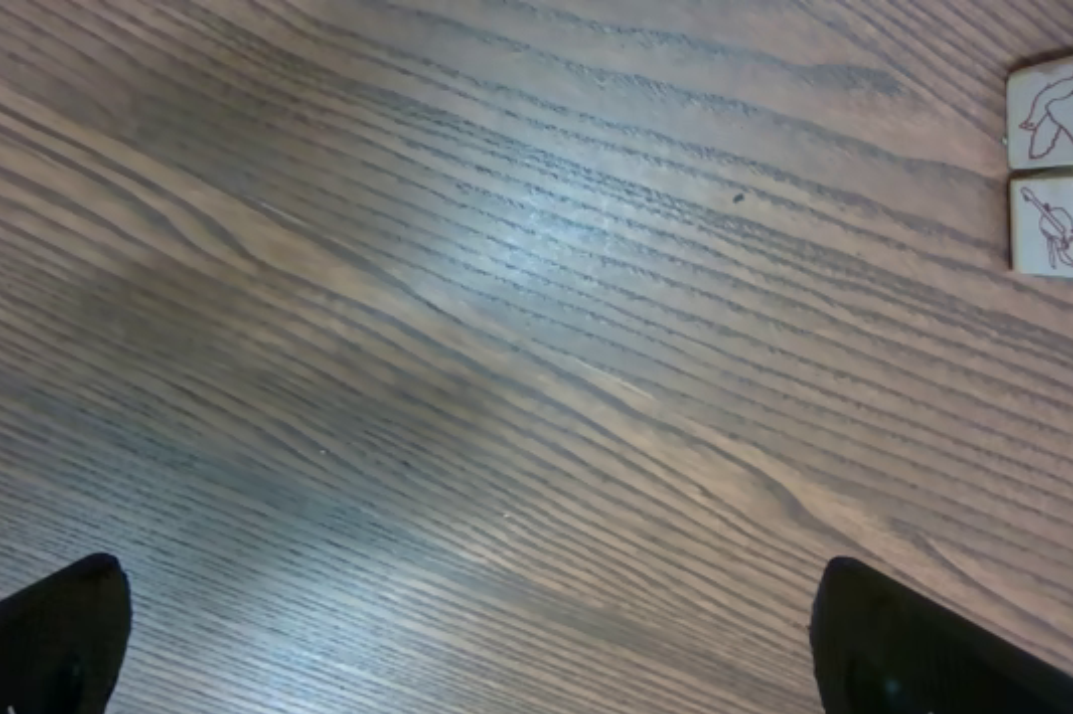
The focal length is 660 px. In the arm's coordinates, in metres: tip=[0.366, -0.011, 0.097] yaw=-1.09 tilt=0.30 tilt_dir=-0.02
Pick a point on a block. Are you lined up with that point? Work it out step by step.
Block: pixel (1055, 89)
Where the gripper would land: (407, 408)
Error right in the image ~ 0.184 m
Error up in the image ~ 0.095 m
Image right, in the arm's axes = (cos(yaw), sin(yaw)) = (cos(-1.09), sin(-1.09)) = (0.462, -0.887)
Image up, in the arm's axes = (-sin(yaw), cos(yaw)) = (0.887, 0.462)
Move = error right * image right + error up * image up = 0.184 * (0.462, -0.887) + 0.095 * (0.887, 0.462) = (0.169, -0.119) m
New position = tip + move = (0.366, -0.011) + (0.169, -0.119) = (0.535, -0.130) m
Length of the move = sqrt(0.169**2 + (-0.119)**2) = 0.207 m
Lined up (within 0.02 m)? 0.207 >= 0.02, so no
